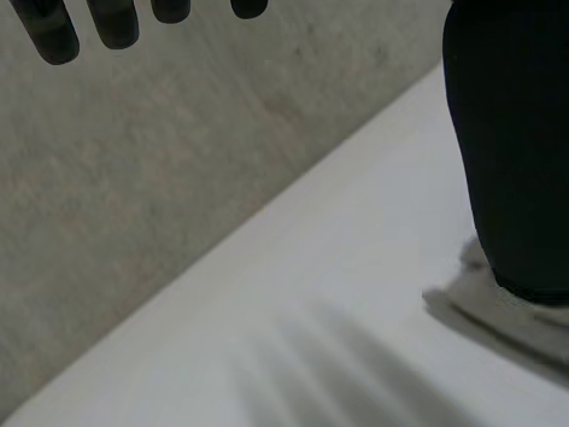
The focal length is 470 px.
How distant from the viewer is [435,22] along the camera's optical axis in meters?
0.758

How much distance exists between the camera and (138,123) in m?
0.633

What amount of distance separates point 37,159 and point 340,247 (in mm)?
414

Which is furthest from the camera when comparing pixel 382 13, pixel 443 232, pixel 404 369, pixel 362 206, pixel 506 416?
pixel 382 13

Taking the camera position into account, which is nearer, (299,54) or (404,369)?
(404,369)

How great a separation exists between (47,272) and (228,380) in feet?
1.199

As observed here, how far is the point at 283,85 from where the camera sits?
692 mm

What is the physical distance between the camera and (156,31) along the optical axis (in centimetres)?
62.2

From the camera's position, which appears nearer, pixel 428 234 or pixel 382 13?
pixel 428 234

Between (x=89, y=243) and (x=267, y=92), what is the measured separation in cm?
32.8

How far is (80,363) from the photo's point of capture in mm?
634

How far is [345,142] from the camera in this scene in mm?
730

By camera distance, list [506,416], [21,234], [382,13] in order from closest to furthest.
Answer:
[506,416], [21,234], [382,13]

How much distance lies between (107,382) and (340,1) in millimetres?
606

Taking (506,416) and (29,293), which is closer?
(506,416)

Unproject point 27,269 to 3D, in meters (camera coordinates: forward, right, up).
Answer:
(0.616, -0.342, -0.075)

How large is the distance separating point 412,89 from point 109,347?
0.584 meters

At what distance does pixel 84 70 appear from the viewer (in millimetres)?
601

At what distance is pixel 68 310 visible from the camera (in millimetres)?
641

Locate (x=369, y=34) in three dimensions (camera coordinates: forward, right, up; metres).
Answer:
(0.724, 0.131, 0.277)

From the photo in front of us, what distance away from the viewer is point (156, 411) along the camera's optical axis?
0.414 metres

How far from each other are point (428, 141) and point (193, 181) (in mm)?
323

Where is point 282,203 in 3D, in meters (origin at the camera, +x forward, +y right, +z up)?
(0.671, -0.003, 0.015)
